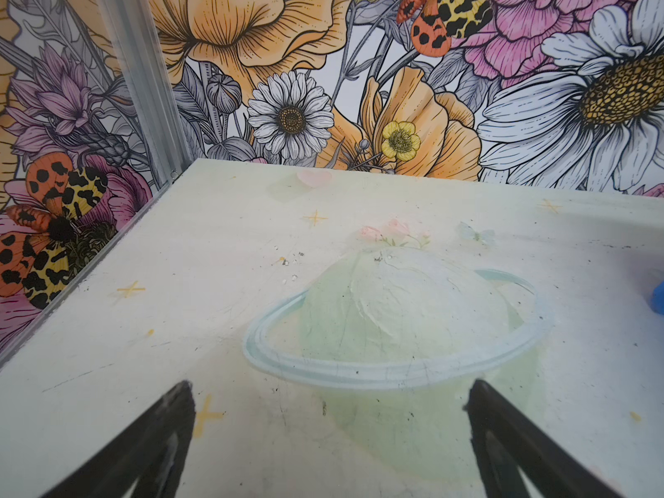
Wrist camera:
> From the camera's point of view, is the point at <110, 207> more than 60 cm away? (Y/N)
N
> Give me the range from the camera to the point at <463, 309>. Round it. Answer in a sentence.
I'd estimate 26 cm.
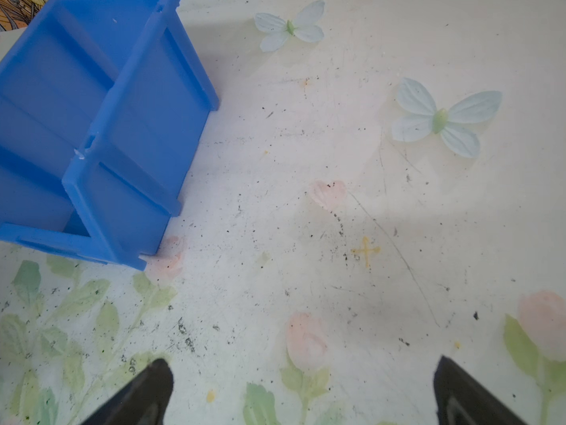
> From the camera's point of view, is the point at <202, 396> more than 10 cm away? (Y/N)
Y
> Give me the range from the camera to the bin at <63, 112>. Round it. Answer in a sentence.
I'd estimate 31 cm.
